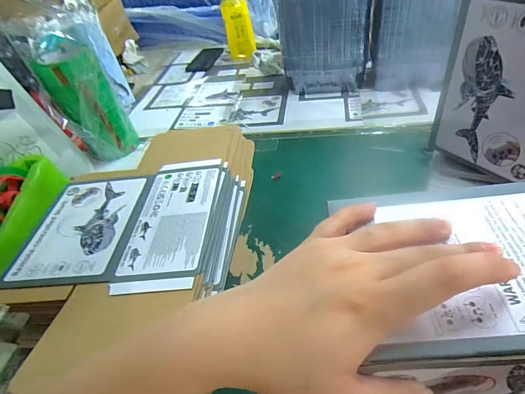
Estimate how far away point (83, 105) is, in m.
0.591
